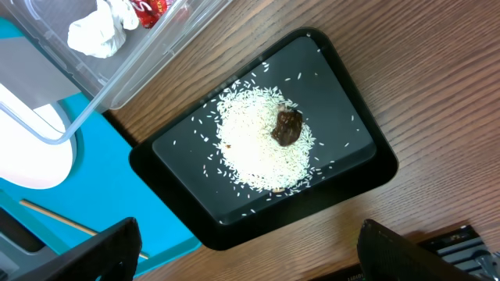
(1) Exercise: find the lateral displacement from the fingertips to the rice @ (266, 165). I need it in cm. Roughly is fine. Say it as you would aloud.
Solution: right by two centimetres
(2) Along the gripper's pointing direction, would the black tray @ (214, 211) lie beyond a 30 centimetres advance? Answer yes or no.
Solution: no
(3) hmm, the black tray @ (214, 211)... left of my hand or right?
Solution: left
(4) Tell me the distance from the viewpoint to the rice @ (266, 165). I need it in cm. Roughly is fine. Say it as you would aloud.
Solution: thirty-three centimetres
